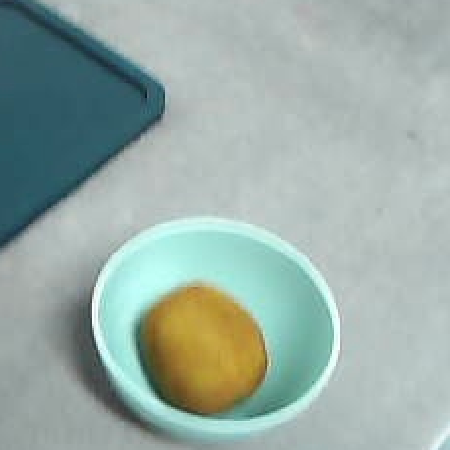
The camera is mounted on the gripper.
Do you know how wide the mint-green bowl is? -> 12.0 cm, roughly.
